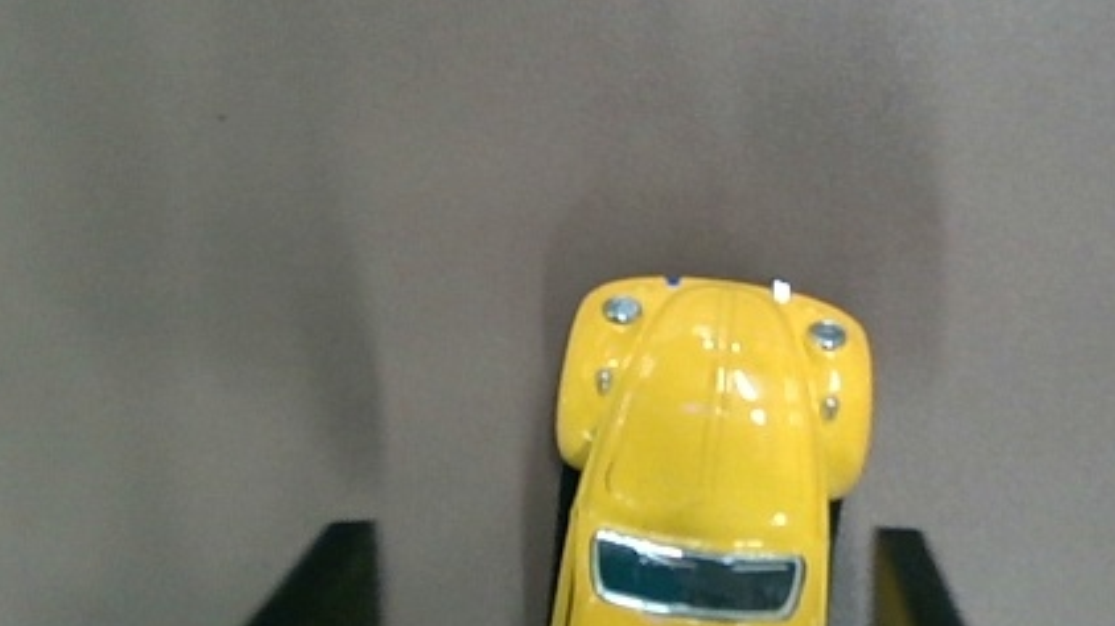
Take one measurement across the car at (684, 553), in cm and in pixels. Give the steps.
Actual span ≈ 3.7 cm
Endpoints: (560, 542), (828, 566)
Apparent span = √((828 − 560)² + (566 − 542)²) = 269 px
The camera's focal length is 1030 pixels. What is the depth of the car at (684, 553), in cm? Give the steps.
Depth = focal length × actual span / apparent span = 1030 × 3.7 / 269 = 14.2 cm
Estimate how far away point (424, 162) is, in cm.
16.8
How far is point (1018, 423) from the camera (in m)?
0.172
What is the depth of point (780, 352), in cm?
14.0
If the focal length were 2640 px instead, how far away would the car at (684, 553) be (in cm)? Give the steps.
Depth = focal length × actual span / apparent span = 2640 × 3.7 / 269 = 36.3 cm
